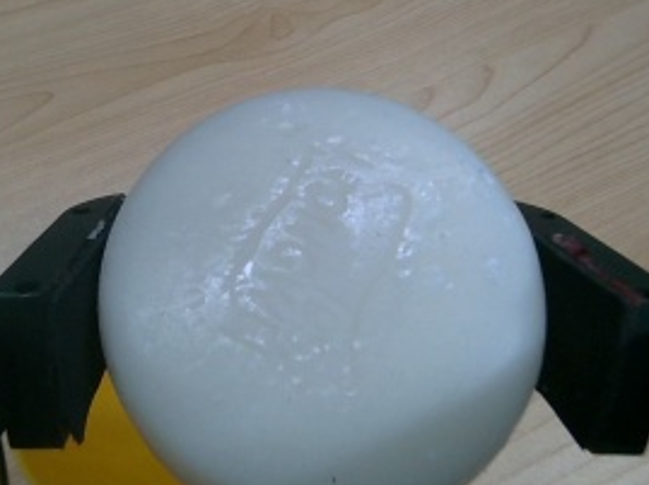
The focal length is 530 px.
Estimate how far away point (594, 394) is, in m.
0.071
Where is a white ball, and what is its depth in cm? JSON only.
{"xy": [322, 295], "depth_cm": 6.9}
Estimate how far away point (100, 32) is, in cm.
23.2
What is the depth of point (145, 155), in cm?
20.9
